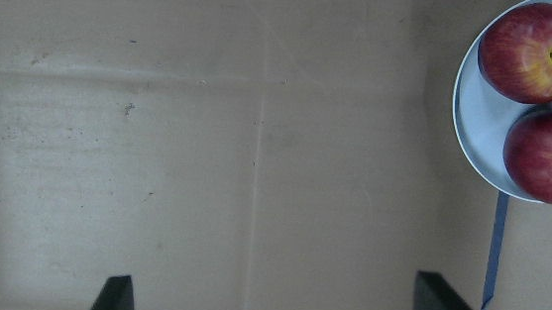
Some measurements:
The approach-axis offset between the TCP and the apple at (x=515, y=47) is 19.8 cm.
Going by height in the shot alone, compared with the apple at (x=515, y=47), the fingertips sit lower.
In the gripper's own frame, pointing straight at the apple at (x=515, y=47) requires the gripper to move up.
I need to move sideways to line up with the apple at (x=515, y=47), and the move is 19.6 cm to the right.
